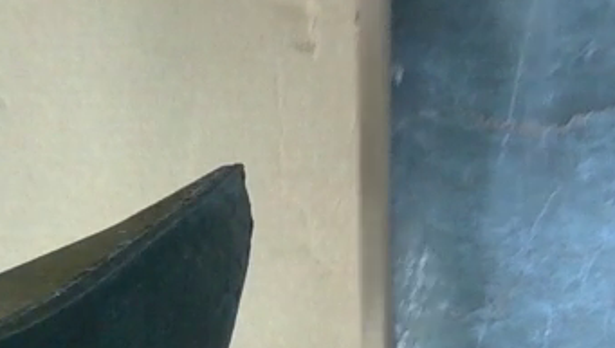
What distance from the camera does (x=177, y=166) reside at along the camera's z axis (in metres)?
0.227

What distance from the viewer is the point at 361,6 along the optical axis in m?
0.206

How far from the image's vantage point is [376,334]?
237 millimetres

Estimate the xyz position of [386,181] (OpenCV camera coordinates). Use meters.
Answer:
(0.023, 0.002, 0.221)

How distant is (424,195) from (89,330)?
13.7 centimetres

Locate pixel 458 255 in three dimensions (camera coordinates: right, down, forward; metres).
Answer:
(0.044, 0.024, 0.226)

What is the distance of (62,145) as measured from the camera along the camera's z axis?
229 millimetres

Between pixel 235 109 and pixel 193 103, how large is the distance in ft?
0.036

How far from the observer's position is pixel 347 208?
0.225 metres

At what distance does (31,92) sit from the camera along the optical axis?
0.225m

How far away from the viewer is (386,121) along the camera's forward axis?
215 millimetres

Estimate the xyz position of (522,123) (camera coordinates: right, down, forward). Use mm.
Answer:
(59, -14, 211)

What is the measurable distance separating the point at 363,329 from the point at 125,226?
0.427 feet

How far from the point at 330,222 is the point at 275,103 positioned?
38mm

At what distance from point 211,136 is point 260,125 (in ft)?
0.044

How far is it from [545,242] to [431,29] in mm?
71

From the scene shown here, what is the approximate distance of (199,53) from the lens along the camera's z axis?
0.215m

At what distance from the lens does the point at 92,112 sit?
225mm
